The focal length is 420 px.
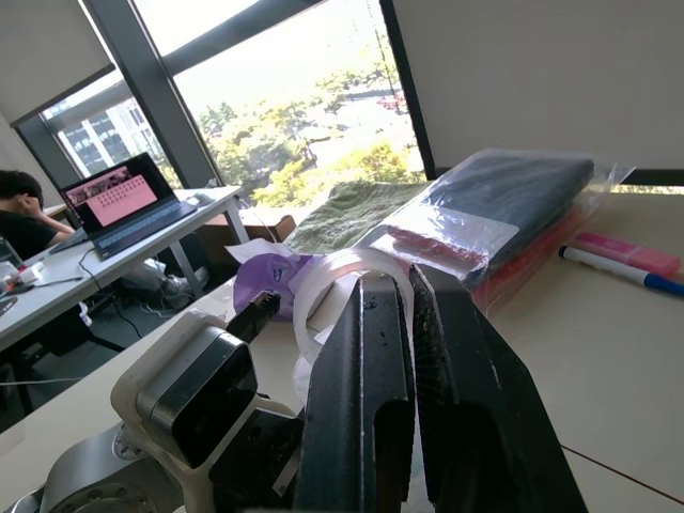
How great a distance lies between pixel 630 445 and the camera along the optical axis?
28.1cm

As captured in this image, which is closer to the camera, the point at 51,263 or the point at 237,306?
the point at 237,306

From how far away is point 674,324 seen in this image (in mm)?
347

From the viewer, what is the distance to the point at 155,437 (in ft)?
0.492

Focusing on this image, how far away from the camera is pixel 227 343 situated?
0.156 metres

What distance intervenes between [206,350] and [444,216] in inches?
16.19

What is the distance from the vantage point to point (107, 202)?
1.507 m

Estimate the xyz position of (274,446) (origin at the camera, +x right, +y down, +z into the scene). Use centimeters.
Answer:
(-2.6, 8.1, 17.9)

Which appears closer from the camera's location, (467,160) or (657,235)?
(657,235)

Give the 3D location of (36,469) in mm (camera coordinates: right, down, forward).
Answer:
(-342, 245, 478)

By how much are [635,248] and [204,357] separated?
450 mm

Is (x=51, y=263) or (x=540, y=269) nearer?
(x=540, y=269)

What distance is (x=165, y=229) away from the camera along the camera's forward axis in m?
1.348

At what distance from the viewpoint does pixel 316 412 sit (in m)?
0.060

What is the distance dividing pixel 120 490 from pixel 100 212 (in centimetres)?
152.7

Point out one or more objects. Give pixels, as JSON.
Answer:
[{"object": "clear tape roll", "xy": [339, 280]}]

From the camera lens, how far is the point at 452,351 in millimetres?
65

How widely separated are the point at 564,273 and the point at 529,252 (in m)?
0.041
